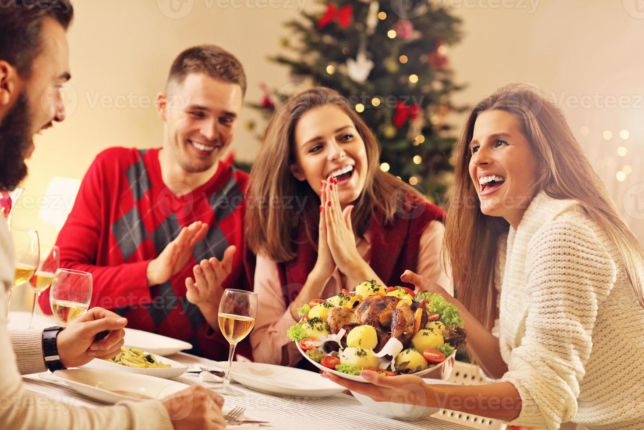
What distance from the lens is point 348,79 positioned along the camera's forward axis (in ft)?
10.7

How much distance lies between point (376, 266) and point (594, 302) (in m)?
0.91

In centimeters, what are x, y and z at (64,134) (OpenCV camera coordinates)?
(-171, -53, 362)

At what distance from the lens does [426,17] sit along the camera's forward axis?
3275mm

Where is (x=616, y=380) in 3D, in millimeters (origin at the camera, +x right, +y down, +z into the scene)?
(682, 383, 1264)

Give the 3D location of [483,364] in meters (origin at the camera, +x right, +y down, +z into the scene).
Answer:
(0.48, 0.44, 1.63)

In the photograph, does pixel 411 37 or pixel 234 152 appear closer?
pixel 411 37

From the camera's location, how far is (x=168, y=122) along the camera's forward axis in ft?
7.55

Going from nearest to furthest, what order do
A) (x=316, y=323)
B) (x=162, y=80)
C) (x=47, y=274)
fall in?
1. (x=316, y=323)
2. (x=47, y=274)
3. (x=162, y=80)

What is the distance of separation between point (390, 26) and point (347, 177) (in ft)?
5.38

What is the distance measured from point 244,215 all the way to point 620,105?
3205 millimetres

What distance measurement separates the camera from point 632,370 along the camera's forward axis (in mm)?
1254

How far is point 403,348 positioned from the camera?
1.06 meters

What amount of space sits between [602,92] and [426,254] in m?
2.80

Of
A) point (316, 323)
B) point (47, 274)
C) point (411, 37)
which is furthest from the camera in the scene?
point (411, 37)

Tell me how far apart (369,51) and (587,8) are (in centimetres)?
193

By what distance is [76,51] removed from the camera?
3598mm

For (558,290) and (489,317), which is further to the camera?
(489,317)

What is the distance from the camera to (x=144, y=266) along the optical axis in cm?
200

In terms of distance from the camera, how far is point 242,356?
6.98 ft

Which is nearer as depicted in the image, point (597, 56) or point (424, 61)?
point (424, 61)

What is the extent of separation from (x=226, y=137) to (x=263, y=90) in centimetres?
196

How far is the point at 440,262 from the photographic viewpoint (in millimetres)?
1929
